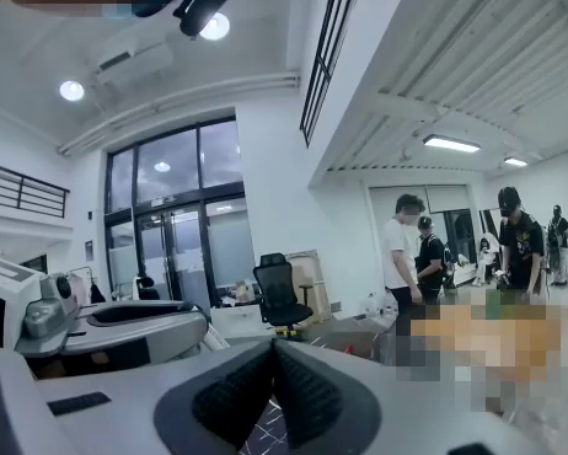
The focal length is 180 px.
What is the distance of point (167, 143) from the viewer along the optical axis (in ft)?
12.622

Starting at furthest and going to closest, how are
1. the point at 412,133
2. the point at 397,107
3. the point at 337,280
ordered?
the point at 337,280 → the point at 412,133 → the point at 397,107

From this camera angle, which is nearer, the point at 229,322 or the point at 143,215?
the point at 229,322

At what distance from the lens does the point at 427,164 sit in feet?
11.670

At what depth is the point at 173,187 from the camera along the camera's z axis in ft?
12.093

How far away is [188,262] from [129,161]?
10.087ft

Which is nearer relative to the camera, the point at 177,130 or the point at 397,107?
the point at 397,107

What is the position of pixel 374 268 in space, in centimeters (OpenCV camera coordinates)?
(184.8, 81.0, 353.5)

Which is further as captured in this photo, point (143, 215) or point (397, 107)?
point (143, 215)

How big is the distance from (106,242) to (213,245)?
2839 millimetres

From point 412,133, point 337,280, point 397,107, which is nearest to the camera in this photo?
point 397,107

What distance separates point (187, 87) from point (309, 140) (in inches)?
112.66

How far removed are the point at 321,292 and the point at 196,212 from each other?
2.974 m

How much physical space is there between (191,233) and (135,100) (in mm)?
3470

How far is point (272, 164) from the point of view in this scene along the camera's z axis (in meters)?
3.617

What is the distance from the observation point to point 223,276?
3474 mm

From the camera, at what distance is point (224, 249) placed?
3552mm

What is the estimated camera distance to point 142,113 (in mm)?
3310

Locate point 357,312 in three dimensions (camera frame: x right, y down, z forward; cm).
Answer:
(149.9, 169.8, 339.6)

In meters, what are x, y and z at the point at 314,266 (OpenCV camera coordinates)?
(0.556, 0.703, 3.326)

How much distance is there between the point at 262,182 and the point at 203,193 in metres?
1.254

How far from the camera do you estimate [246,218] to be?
3663mm

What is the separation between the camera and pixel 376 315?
338.7cm
